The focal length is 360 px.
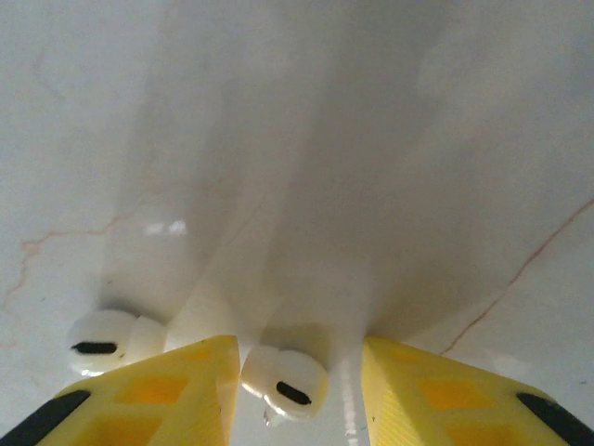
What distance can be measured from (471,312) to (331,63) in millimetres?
61

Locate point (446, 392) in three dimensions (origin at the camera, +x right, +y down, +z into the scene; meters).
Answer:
(0.030, 0.033, 0.070)

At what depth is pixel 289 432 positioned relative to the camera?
12.0cm

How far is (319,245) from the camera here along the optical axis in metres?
0.075

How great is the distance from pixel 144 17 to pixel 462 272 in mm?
74

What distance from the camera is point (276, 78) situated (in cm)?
5.8

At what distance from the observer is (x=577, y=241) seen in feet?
0.222

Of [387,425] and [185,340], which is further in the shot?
[185,340]

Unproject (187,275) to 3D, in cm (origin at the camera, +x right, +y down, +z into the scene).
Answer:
(-2.5, 1.2, 8.4)

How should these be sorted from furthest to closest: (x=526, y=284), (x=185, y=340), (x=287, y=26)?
(x=185, y=340) → (x=526, y=284) → (x=287, y=26)

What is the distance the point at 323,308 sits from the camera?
0.085m

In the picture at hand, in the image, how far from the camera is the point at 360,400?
0.342 feet

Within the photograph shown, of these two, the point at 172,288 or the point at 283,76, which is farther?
the point at 172,288

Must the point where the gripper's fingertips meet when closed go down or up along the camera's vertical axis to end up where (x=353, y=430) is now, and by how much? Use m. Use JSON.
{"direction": "down", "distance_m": 0.032}

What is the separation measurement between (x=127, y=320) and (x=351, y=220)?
0.201 ft

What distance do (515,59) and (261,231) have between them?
5.2 cm

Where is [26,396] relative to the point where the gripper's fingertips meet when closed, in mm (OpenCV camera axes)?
(-95, 27, 32)

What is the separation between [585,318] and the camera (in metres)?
0.078

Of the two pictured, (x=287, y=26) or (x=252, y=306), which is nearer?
(x=287, y=26)

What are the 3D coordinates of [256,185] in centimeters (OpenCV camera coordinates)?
(-0.7, -0.7, 6.9)

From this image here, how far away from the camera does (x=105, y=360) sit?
0.279ft

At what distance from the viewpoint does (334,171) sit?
0.066 metres

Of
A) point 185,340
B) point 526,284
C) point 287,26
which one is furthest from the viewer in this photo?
point 185,340

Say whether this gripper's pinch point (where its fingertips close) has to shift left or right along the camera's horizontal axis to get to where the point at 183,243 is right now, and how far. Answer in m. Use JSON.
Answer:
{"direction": "left", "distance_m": 0.026}

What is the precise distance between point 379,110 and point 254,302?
52 mm

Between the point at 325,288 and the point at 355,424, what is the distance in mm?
58

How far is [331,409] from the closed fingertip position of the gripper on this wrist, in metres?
0.029
